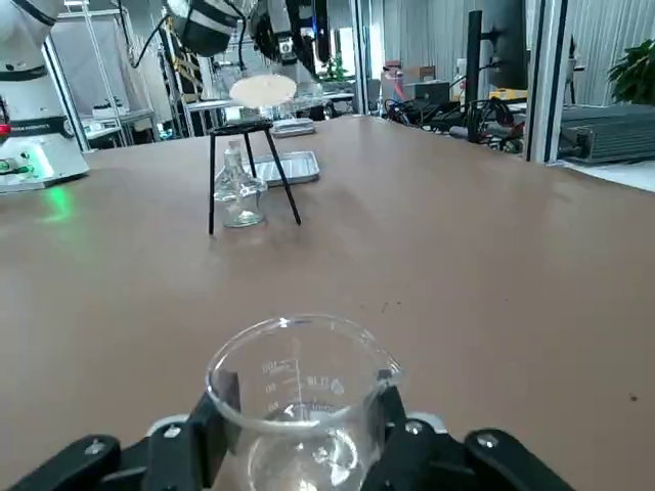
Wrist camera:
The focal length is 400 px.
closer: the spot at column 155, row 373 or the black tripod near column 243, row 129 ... the spot at column 155, row 373
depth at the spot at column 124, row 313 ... 34 cm
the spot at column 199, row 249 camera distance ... 47 cm
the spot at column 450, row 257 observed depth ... 38 cm
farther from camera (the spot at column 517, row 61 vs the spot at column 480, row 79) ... the spot at column 480, row 79
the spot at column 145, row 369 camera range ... 27 cm
